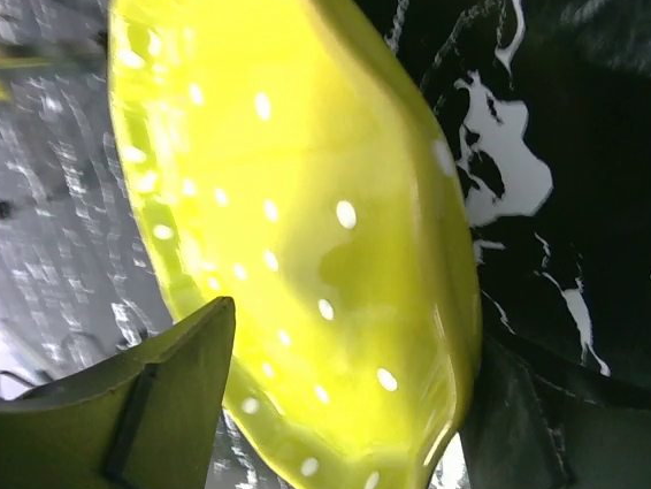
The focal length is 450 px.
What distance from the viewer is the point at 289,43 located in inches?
5.40

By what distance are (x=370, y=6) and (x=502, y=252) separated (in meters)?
0.080

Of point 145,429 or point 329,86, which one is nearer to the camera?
point 145,429

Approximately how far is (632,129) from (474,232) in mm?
48

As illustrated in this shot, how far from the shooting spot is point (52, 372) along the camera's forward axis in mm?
686

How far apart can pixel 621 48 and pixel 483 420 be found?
3.43 inches

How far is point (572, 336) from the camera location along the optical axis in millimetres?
125

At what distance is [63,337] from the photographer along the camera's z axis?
54.5cm

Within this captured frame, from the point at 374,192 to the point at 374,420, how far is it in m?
0.083

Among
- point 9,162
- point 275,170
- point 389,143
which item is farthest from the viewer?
point 9,162

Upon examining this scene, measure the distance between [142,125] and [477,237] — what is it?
0.515 ft

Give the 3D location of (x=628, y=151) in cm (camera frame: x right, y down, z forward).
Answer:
(6.9, -2.1, 9.9)

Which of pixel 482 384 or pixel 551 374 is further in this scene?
pixel 482 384

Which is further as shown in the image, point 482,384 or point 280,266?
point 280,266

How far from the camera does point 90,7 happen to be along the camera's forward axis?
0.226 m

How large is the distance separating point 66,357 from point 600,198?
0.637 meters

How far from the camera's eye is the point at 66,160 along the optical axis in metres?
0.324

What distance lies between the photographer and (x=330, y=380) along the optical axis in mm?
177

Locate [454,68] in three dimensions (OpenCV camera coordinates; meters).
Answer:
(0.035, -0.047, 0.119)

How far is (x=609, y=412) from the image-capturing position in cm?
5.4

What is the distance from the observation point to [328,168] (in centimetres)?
14.1

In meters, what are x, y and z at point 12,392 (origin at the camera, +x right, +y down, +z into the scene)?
(-0.624, 0.296, 0.905)

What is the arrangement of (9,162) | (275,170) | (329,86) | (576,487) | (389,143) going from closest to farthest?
(576,487) < (389,143) < (329,86) < (275,170) < (9,162)
